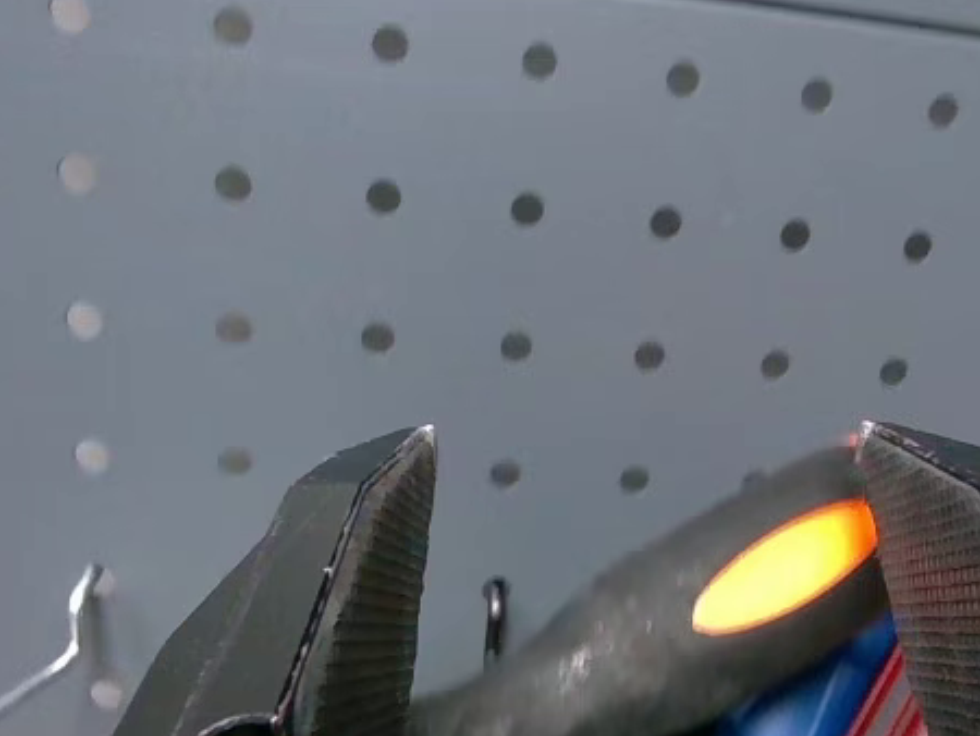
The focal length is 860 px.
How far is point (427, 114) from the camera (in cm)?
16.1
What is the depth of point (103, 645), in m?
0.180
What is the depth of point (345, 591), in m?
0.072
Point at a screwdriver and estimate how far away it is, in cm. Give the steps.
Position in the image: (745, 582)
Opposite edges: (593, 584), (673, 734)
Span in pixels = √((673 − 593)² + (734 − 584)²) = 170 px
Physical span ≈ 2.0 cm
Depth = focal length × physical span ÷ span in pixels = 860 × 2.0 ÷ 170 = 10.1 cm
